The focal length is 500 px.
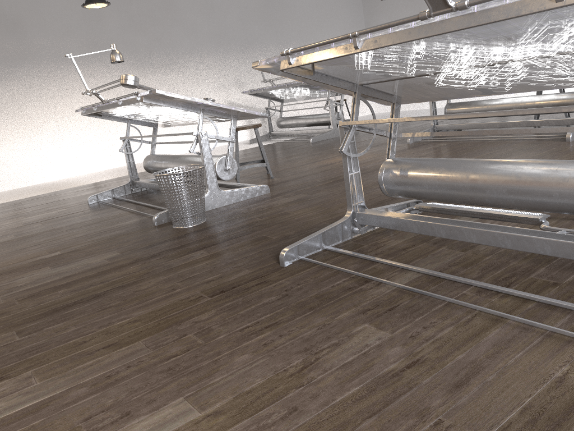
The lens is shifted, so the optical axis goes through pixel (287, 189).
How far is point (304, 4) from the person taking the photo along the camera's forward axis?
10.3 metres

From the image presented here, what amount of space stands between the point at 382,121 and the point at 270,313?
0.94 m

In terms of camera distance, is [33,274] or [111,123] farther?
[111,123]

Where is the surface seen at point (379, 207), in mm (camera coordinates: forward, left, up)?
(2561, -476, -95)

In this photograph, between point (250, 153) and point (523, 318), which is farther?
point (250, 153)

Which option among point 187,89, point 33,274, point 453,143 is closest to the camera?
point 33,274

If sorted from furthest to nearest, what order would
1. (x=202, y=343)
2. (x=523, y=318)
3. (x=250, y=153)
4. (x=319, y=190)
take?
(x=250, y=153) > (x=319, y=190) > (x=202, y=343) > (x=523, y=318)

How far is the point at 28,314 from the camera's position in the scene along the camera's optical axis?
2130mm

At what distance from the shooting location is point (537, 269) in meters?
1.79

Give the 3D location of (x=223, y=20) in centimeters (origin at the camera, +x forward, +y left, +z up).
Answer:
(925, 119, 315)

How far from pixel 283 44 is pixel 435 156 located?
20.8ft

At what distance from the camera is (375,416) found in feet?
3.74

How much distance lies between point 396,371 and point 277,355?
1.18ft

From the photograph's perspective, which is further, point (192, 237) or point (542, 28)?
point (192, 237)

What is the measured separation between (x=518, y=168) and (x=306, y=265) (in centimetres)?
94

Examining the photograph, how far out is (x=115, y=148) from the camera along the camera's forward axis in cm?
823

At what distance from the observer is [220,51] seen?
925 cm

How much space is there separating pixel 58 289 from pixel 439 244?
5.93 feet

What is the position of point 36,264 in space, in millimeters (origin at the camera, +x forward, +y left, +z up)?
(2933, 1479, -440)

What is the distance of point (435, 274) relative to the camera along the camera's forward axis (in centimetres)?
184

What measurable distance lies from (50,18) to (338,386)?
791 centimetres

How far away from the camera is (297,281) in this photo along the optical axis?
6.65 feet

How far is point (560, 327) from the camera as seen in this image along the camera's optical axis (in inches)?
54.7
